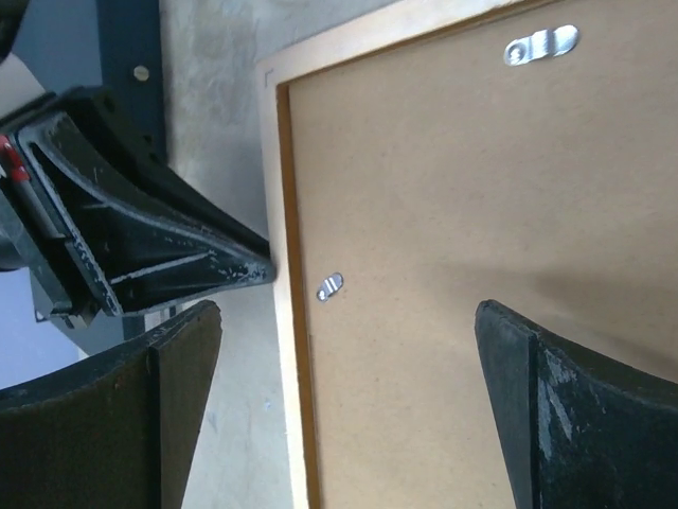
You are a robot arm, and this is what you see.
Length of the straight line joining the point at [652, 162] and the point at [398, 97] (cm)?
9.7 centimetres
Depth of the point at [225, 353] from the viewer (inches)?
13.3 inches
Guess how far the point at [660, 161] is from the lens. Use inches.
5.2 inches
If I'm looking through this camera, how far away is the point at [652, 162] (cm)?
13.3 centimetres
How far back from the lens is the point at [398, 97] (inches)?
7.5 inches
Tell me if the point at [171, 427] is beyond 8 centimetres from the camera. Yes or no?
yes
